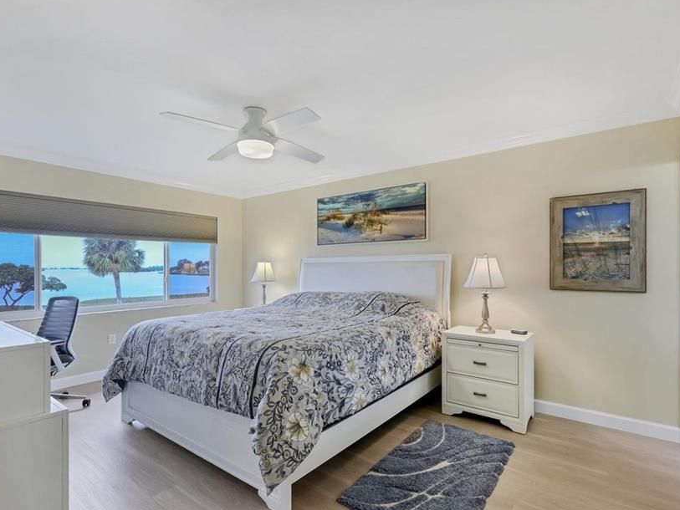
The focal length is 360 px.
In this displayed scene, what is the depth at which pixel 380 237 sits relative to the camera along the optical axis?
4047mm

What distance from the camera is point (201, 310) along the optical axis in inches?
201

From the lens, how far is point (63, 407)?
1.04m

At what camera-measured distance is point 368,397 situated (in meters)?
2.29

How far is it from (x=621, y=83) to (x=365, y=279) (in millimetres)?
2670

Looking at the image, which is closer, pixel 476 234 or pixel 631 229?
pixel 631 229

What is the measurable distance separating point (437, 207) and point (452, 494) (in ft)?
8.27

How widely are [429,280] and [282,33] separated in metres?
2.45

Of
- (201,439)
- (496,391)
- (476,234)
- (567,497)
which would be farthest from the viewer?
(476,234)

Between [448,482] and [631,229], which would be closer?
[448,482]

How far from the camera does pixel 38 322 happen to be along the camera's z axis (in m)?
3.78

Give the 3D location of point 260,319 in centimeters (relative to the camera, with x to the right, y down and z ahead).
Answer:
(-65, 53, 296)

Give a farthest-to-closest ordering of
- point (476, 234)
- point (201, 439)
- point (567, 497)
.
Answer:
point (476, 234) → point (201, 439) → point (567, 497)

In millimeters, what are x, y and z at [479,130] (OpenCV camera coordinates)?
(1202, -1069, 3049)

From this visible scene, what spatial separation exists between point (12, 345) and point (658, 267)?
3.56 m

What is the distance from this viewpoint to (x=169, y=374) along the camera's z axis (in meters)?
2.40

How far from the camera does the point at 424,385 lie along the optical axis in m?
3.03

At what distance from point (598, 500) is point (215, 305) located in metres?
4.70

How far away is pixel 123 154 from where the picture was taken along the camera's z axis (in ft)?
12.4

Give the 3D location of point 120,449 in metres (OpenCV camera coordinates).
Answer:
(-1.49, 1.33, 2.50)

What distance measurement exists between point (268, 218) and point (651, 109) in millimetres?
4276

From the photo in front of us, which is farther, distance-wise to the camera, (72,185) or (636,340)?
(72,185)

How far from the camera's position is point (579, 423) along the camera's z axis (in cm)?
277
